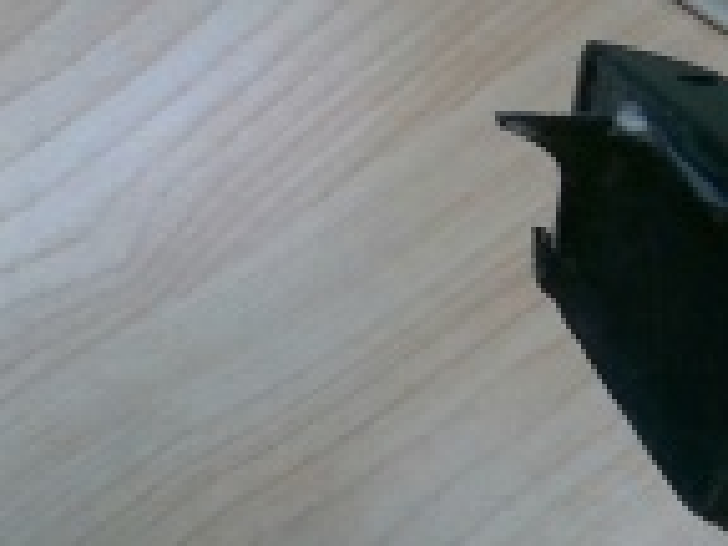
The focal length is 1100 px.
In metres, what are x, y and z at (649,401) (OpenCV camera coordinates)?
(0.024, 0.011, 0.101)

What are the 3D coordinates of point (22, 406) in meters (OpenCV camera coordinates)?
(-0.052, 0.021, 0.165)

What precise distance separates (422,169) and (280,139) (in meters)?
0.026

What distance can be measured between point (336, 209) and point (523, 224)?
0.111 feet

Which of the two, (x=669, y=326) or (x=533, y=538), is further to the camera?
(x=533, y=538)

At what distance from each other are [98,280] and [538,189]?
0.083 meters

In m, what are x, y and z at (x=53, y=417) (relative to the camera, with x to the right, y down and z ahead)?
(-0.048, 0.022, 0.166)

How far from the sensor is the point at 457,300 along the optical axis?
19.4cm

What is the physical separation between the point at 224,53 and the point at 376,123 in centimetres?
3.2

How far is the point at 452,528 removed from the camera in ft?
0.571

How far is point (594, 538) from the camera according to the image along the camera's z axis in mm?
179

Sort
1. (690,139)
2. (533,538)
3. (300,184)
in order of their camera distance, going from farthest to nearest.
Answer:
(300,184)
(533,538)
(690,139)

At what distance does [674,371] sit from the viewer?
0.097 m

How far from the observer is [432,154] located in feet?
0.681

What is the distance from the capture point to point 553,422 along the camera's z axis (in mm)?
187

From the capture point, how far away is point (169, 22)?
0.209 metres

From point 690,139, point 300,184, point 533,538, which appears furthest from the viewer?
point 300,184

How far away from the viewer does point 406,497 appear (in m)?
0.175

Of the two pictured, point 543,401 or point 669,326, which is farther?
point 543,401

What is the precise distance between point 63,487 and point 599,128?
9.8 centimetres

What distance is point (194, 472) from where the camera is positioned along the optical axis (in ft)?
0.550
